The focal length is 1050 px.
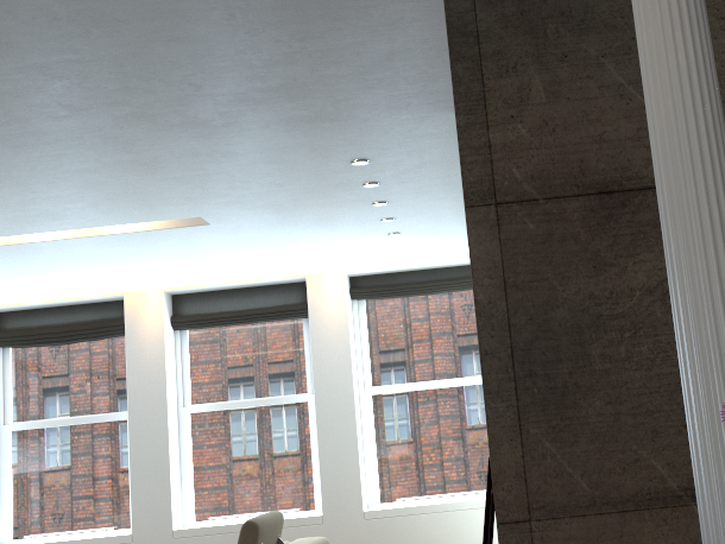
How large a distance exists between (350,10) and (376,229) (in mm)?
4487

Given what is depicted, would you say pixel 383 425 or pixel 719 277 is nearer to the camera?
pixel 719 277

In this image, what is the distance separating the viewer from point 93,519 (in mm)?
10916

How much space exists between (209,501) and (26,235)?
387cm

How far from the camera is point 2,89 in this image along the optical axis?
15.8 ft

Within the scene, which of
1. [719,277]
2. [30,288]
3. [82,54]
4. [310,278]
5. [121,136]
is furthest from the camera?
[310,278]

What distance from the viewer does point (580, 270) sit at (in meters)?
3.36

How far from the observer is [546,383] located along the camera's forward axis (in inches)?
131

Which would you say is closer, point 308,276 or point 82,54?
point 82,54

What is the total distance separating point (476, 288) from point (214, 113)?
2.40 metres

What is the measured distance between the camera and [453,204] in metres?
7.89

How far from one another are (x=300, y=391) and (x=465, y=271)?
208 cm

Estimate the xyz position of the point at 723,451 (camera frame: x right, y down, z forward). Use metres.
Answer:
(0.71, 0.36, 2.04)

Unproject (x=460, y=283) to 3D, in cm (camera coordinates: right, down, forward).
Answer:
(100, 11, 1071)

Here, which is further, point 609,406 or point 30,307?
point 30,307

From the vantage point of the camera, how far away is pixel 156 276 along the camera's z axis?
9.92 m

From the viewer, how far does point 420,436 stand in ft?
34.9

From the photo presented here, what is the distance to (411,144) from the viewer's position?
20.2 ft

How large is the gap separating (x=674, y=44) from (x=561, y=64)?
4.33ft

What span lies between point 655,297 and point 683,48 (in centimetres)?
131

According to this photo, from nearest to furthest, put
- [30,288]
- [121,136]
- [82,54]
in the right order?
[82,54] < [121,136] < [30,288]

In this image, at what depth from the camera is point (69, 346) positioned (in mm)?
11254

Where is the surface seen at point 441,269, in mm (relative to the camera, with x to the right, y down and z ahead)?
(814, -31, 10821)
